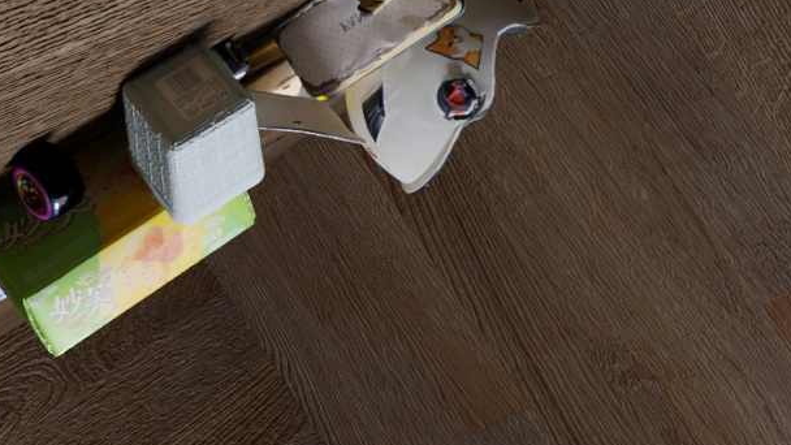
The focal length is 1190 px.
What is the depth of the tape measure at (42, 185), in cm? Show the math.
Edges: (27, 145), (65, 212)
True span ≈ 6.1 cm
Apparent span = sqrt((65 - 27)^2 + (212 - 145)^2) = 77 px
Depth = focal length * true span / apparent span = 1190 * 6.1 / 77 = 94.3 cm
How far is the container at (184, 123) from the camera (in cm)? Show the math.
Edges: (154, 66), (232, 200)
True span ≈ 12.4 cm
Apparent span = sqrt((232 - 154)^2 + (200 - 66)^2) = 155 px
Depth = focal length * true span / apparent span = 1190 * 12.4 / 155 = 95.2 cm
